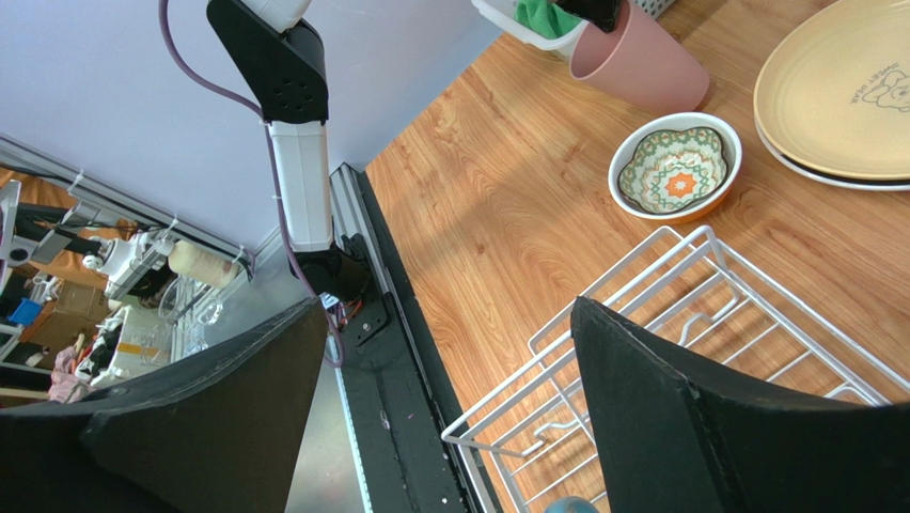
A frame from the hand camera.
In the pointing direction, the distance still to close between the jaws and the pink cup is 340 millimeters.
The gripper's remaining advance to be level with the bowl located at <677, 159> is 292 millimeters.
